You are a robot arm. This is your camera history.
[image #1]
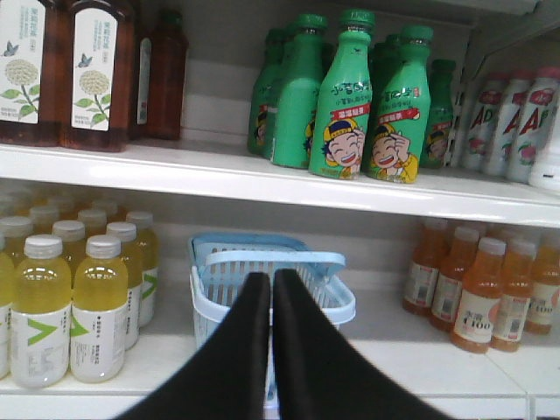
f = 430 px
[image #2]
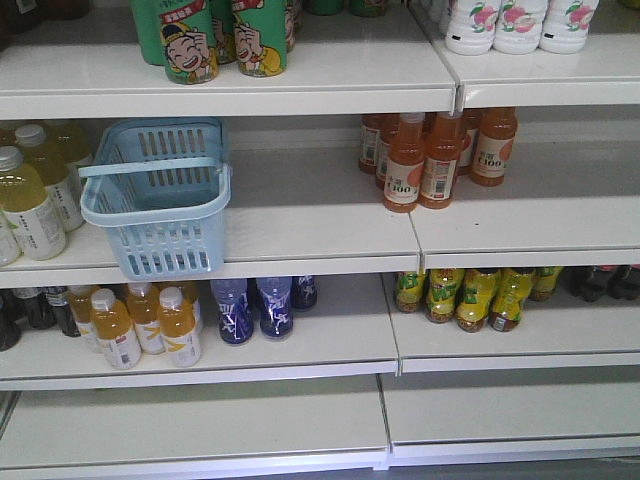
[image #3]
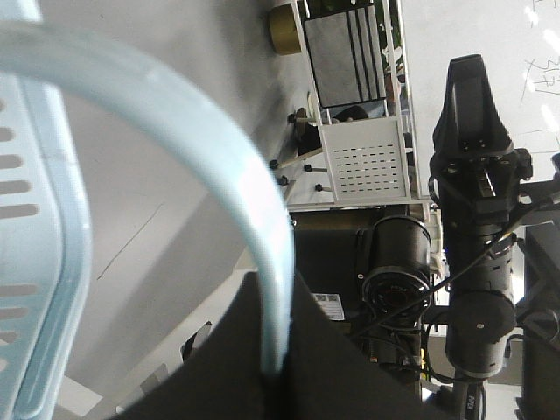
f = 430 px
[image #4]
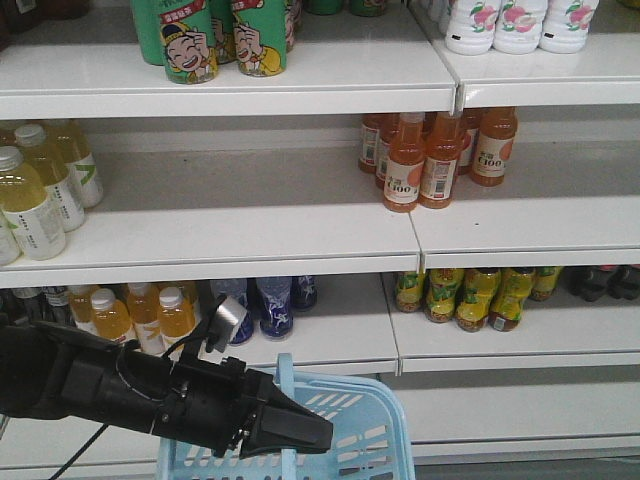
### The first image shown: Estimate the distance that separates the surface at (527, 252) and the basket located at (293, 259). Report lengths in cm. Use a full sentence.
distance from the surface at (527, 252) to the basket located at (293, 259) is roughly 46.8cm

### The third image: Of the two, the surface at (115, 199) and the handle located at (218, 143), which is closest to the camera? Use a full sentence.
Looking at the surface at (115, 199) and the handle located at (218, 143), what sits nearer the lens is the handle located at (218, 143).

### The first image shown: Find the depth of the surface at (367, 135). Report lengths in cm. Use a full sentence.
From the lens, the surface at (367, 135) is about 60.8cm away.

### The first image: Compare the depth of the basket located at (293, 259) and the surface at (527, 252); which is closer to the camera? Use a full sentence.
Checking the basket located at (293, 259) against the surface at (527, 252), the one with less depth is the basket located at (293, 259).

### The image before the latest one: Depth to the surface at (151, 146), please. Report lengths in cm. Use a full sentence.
Relative to the camera, the surface at (151, 146) sits at a depth of 149.9cm.

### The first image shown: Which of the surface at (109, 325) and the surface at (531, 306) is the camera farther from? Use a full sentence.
Between the surface at (109, 325) and the surface at (531, 306), the object deeper in the scene is the surface at (531, 306).

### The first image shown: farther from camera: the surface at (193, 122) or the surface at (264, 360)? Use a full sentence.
Of the pair the surface at (193, 122) and the surface at (264, 360), the one farther out is the surface at (193, 122).

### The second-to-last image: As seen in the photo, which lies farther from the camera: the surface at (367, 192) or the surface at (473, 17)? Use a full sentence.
Of the two, the surface at (367, 192) and the surface at (473, 17), the farther is the surface at (367, 192).

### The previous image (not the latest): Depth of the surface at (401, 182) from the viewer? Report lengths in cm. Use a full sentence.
Looking through the camera, the surface at (401, 182) is about 218.4cm away.

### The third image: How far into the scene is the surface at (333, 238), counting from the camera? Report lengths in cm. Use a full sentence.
In camera coordinates, the surface at (333, 238) has a depth of 50.7cm.

